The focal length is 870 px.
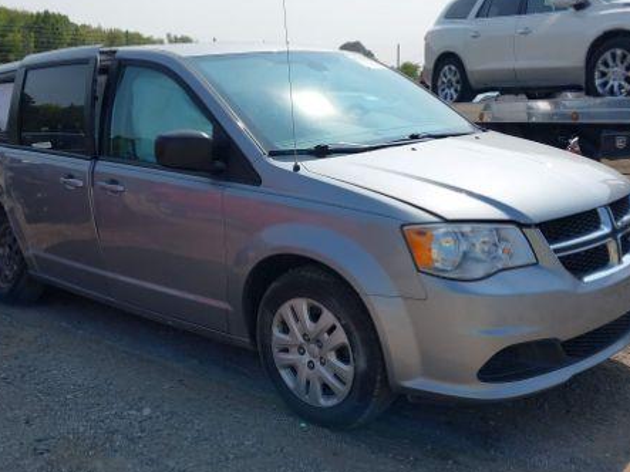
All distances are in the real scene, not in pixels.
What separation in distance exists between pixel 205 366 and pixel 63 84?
82.5 inches

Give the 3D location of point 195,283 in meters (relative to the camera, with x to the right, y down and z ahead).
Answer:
(-0.63, 0.25, 4.59)

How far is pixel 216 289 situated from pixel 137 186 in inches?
31.9

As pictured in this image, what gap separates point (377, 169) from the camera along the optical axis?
406 centimetres

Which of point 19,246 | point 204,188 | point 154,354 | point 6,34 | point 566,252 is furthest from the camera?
point 6,34

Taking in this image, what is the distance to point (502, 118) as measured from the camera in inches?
433

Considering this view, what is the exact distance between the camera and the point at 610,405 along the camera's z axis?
4235mm

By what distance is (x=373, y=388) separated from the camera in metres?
3.84

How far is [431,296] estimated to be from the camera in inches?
140

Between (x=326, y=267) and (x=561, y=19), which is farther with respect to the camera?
(x=561, y=19)

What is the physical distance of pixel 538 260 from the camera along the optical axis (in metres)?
3.65

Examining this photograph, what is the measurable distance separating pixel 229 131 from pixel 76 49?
1.86 metres

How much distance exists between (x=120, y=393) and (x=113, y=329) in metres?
1.24

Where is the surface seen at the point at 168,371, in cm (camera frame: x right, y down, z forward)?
(-84, 78, 496)

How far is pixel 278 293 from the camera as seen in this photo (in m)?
4.12

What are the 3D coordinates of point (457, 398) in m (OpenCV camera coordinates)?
(0.59, 0.68, 3.62)

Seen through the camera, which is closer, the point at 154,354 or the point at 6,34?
the point at 154,354

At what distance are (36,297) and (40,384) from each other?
1.77 metres

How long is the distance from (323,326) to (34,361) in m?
2.18

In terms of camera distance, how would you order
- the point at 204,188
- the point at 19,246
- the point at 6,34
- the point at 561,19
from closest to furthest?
the point at 204,188 → the point at 19,246 → the point at 561,19 → the point at 6,34

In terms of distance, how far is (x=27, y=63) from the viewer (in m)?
6.16

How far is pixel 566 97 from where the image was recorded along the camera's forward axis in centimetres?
1016

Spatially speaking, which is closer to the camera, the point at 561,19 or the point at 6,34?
the point at 561,19
